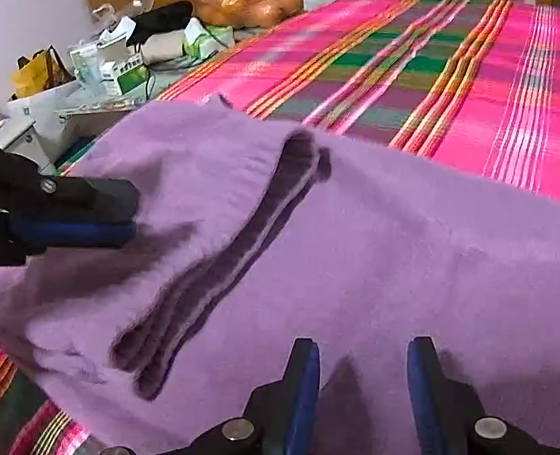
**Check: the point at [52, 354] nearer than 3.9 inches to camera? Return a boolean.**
false

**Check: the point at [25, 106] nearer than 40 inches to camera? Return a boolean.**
false

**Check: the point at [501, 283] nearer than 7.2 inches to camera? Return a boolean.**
true

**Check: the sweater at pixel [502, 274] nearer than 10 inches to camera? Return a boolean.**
true

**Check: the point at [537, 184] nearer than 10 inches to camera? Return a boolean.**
true

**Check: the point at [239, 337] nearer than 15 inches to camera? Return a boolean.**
true

